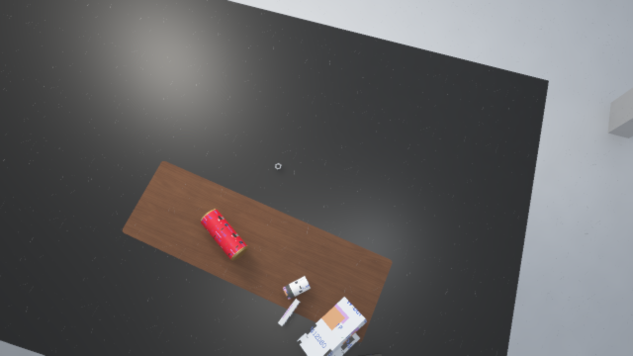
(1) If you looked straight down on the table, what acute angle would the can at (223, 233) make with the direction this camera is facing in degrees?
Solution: 41
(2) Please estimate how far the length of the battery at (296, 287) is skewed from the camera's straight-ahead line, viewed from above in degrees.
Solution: 63
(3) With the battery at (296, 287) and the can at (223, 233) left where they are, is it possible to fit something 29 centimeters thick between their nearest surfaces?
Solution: No.
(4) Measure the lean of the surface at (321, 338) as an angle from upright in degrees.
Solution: 53
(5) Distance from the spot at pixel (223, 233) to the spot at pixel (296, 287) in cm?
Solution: 22
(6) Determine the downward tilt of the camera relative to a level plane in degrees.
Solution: 73
